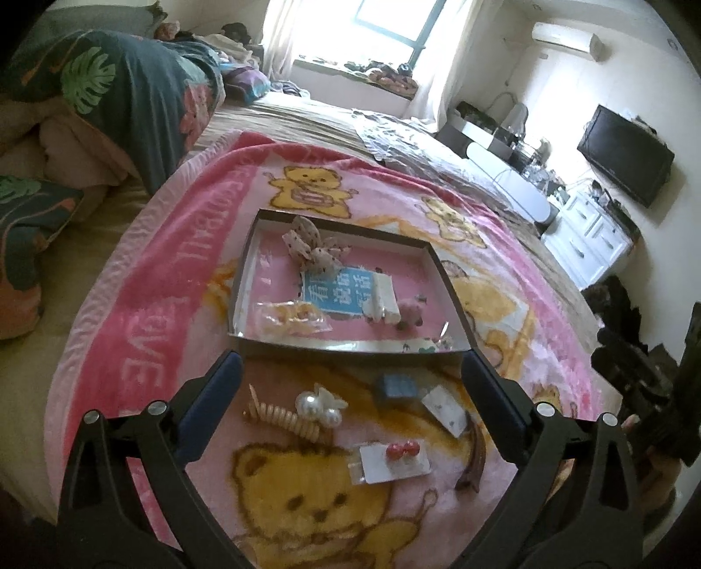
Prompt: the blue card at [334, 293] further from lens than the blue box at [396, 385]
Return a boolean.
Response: True

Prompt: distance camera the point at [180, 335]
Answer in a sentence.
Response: I'd estimate 24.2 cm.

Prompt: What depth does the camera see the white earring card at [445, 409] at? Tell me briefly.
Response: Somewhere near 27.0 cm.

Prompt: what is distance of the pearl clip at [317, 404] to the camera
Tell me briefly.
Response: About 21.8 cm from the camera.

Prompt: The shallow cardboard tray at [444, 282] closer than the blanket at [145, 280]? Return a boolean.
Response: False

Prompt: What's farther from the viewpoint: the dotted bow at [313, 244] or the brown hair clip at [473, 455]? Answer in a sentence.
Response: I'd go with the dotted bow.

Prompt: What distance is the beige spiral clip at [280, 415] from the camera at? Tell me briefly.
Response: About 21.1 cm.

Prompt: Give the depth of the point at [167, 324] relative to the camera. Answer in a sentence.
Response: It's 24.5 cm away.

